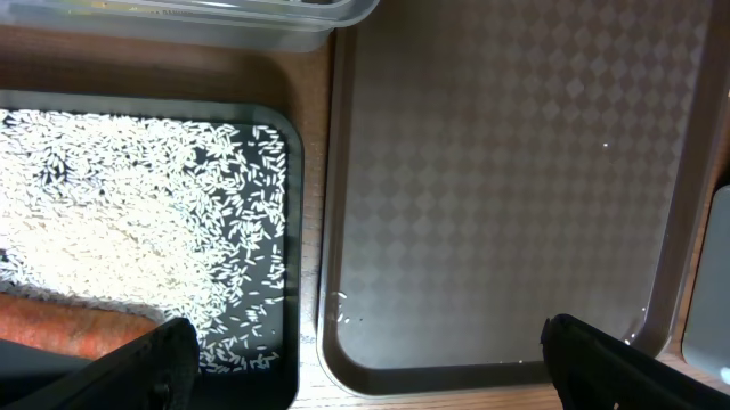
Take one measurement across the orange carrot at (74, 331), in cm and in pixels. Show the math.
Actual size: about 2.7 cm
Edges: (71, 355), (79, 307)
Size in the image = sqrt((79 - 71)^2 + (355 - 307)^2) = 49 px
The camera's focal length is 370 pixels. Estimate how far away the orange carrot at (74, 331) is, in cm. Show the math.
Depth = focal length * actual size / size in the image = 370 * 2.7 / 49 = 20.4 cm
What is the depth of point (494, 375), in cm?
29.2
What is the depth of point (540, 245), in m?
0.285
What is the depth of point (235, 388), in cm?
24.6
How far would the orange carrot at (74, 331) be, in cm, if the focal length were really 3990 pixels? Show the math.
Depth = focal length * actual size / size in the image = 3990 * 2.7 / 49 = 219.9 cm
